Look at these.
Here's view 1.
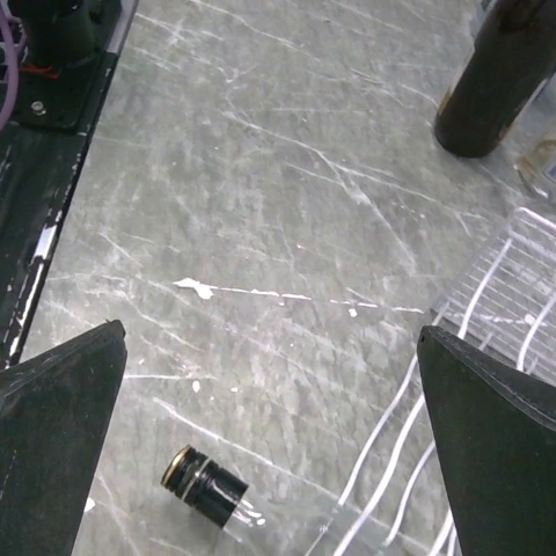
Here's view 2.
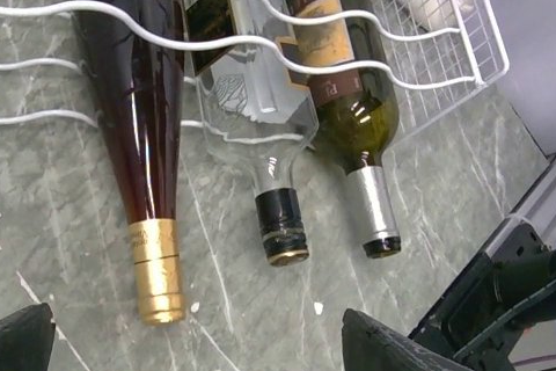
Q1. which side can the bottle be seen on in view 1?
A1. right

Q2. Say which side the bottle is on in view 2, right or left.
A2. left

